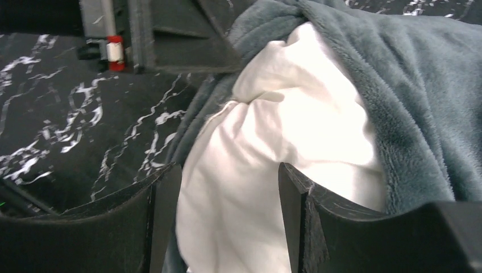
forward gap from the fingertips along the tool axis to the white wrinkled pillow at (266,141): 12 millimetres
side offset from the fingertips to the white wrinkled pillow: 23 millimetres to the right
